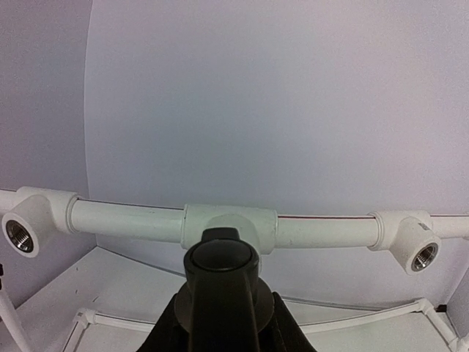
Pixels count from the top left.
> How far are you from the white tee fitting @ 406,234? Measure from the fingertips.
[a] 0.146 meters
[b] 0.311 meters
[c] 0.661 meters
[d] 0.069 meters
[a] 0.146 meters
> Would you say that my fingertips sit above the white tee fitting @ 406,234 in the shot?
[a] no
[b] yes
[a] no
